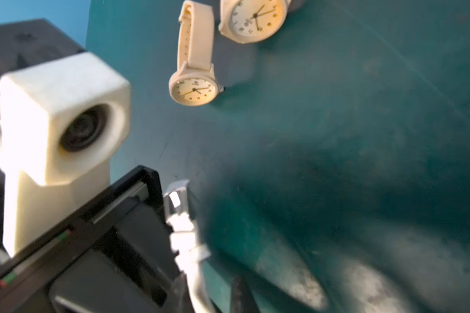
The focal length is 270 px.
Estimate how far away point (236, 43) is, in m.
0.18
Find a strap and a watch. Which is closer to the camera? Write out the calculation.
Strap: pixel (197, 15), depth ≈ 16.2 cm
Watch: pixel (256, 1), depth ≈ 14.0 cm
Comparison: 14.0 < 16.2
Answer: watch
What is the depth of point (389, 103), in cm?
10.4
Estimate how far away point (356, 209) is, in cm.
10.9
